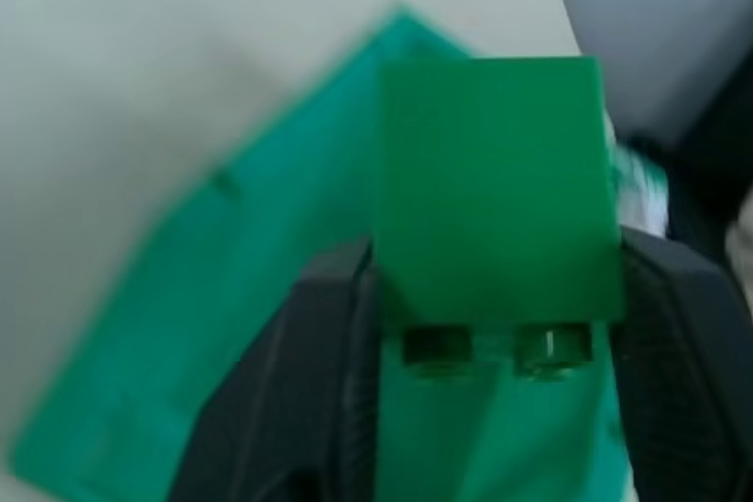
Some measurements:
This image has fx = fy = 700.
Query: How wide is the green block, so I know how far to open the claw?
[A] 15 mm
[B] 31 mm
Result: [B] 31 mm
